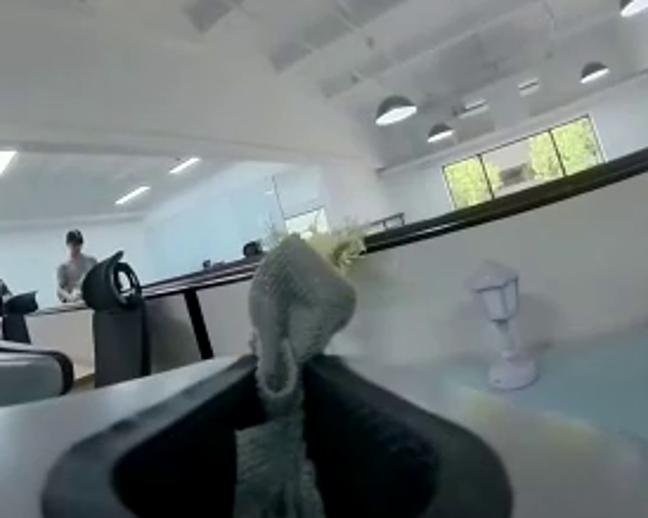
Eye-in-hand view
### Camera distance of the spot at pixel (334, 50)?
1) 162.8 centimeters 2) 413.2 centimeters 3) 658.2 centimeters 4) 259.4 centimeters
2

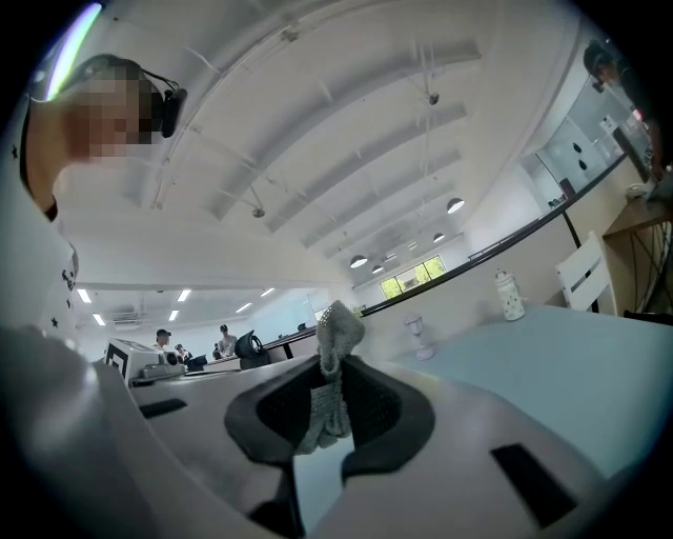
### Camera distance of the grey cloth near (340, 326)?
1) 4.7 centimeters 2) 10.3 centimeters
2

